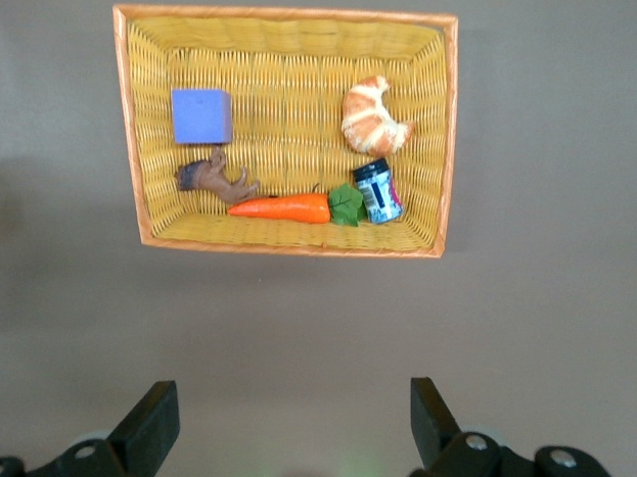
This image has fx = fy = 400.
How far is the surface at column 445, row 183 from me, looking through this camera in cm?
Around 48.7 cm
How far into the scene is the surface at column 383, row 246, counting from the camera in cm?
Around 51.8 cm
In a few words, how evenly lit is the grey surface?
Fairly even, with soft shadows
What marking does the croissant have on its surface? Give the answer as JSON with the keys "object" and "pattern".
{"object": "croissant", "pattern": "stripes"}
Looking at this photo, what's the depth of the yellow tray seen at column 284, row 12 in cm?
Around 44.1 cm
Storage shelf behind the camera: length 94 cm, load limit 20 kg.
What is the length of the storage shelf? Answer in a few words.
94 cm
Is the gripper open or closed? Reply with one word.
Open
